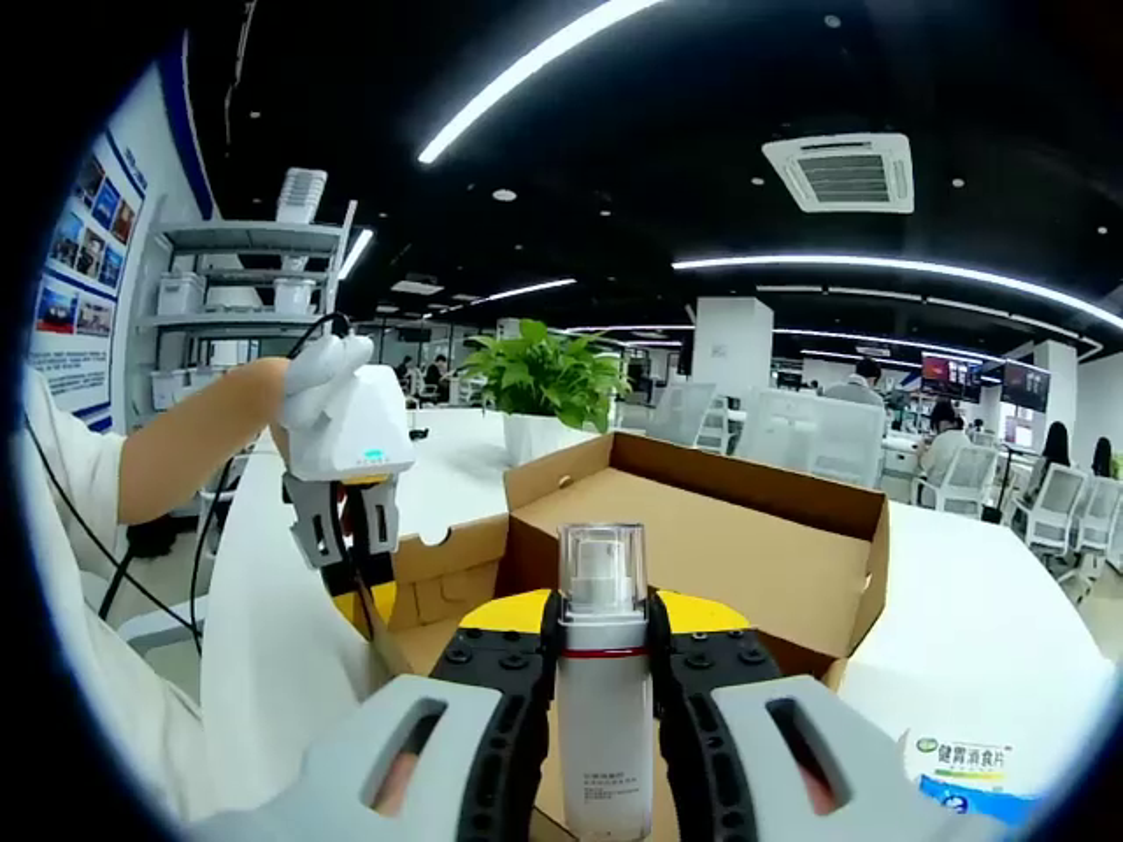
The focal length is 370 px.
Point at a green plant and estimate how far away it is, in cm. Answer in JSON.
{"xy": [539, 372], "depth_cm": 75.7}
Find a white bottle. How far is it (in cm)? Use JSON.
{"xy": [606, 728], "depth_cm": 8.4}
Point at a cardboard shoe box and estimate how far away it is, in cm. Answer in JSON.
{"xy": [790, 548], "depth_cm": 24.6}
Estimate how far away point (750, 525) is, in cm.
28.5
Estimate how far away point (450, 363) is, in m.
5.099
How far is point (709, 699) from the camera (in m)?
0.054
